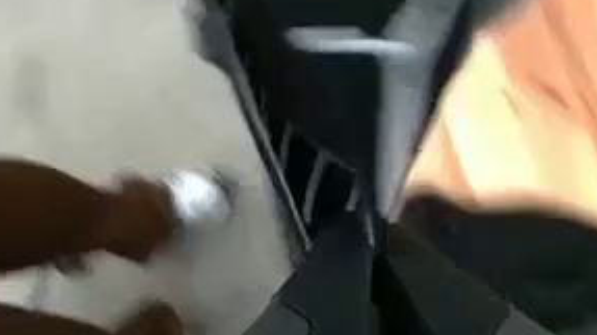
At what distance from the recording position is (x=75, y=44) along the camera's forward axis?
1.74m

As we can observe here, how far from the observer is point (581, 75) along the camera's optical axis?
1.464 ft

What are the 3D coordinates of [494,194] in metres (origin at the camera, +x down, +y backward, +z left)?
(0.019, -0.469, -0.137)

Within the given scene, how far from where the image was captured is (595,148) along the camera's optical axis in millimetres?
438

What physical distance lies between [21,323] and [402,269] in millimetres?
962

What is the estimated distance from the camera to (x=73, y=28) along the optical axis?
1.75 meters

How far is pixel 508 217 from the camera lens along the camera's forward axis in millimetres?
451

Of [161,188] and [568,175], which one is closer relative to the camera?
[568,175]

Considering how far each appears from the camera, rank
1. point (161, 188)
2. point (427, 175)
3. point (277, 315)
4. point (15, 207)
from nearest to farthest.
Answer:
point (277, 315) → point (427, 175) → point (15, 207) → point (161, 188)

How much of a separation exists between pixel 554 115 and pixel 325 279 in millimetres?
412

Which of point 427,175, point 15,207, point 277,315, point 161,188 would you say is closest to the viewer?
point 277,315

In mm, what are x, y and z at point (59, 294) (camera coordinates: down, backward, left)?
(303, -1636, 573)

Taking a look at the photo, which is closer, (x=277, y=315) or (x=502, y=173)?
(x=277, y=315)

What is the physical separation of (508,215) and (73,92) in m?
1.48

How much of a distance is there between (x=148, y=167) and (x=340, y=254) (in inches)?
59.81

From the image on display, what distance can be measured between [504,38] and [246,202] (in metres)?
0.96

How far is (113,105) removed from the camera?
1645 mm

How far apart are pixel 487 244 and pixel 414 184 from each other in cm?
7.6

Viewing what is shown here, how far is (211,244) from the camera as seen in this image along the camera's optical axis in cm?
142.4

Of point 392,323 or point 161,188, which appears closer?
point 392,323

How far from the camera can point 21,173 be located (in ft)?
3.41

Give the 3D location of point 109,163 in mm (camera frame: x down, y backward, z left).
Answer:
(-12, -1636, 457)

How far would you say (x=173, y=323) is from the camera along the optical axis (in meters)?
1.30
